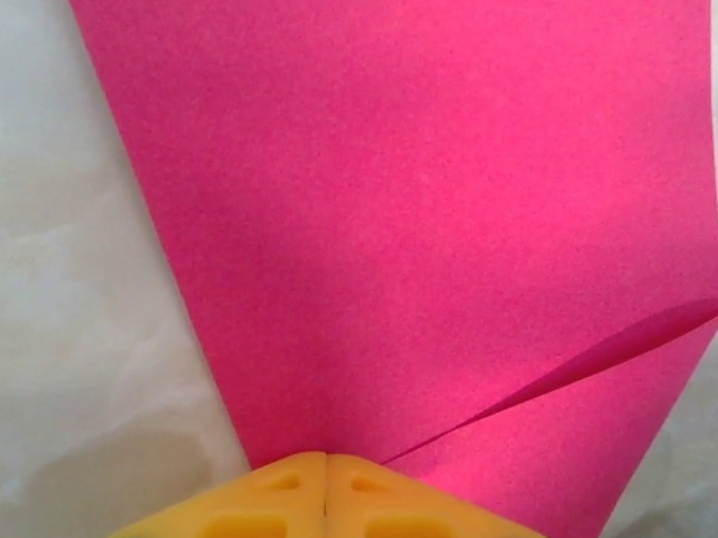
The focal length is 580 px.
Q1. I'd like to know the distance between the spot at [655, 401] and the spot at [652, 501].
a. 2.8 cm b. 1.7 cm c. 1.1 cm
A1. a

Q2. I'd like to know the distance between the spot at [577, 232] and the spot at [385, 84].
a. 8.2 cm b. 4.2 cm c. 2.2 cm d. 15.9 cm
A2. b

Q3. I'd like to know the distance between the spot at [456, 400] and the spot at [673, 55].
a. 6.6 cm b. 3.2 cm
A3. a

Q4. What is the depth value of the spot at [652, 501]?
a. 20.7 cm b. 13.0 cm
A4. b

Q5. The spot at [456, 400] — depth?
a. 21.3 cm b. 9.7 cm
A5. b

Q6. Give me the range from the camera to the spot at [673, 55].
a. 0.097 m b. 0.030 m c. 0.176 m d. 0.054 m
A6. a

